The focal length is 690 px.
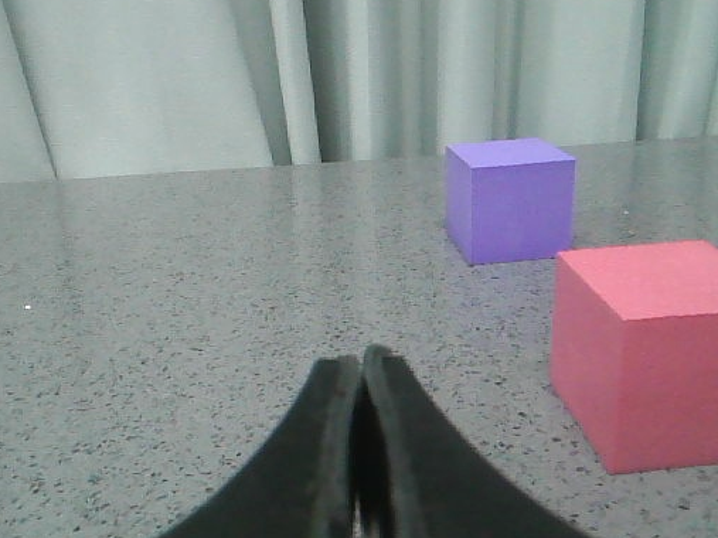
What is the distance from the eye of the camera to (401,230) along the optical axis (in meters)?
0.473

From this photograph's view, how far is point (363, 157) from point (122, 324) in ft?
1.167

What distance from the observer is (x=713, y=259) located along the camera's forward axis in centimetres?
25.5

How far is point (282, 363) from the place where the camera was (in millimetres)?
318

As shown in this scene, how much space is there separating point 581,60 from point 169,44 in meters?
0.376

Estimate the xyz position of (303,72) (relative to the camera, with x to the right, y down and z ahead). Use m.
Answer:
(-0.050, -0.179, 0.627)

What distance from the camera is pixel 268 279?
40.6cm

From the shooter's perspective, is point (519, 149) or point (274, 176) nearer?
point (519, 149)

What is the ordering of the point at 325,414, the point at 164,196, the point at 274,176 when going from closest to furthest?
the point at 325,414
the point at 164,196
the point at 274,176

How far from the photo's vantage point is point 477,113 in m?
0.654

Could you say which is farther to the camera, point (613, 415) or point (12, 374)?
point (12, 374)

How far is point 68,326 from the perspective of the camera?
36.3cm

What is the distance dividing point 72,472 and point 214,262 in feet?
0.640

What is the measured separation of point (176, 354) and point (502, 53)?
1.531 ft

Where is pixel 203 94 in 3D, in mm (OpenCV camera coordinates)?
(-140, -158, 621)

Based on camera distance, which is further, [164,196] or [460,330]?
[164,196]

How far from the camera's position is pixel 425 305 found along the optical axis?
36.5 centimetres

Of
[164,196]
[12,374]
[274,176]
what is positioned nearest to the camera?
[12,374]

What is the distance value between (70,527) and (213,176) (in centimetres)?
42.9

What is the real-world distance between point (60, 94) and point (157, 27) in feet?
0.349

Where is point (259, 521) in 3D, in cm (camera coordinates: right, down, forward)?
(-1.0, 2.5, 7.0)

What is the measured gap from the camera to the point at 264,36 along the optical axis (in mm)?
627

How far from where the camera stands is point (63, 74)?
1.986ft
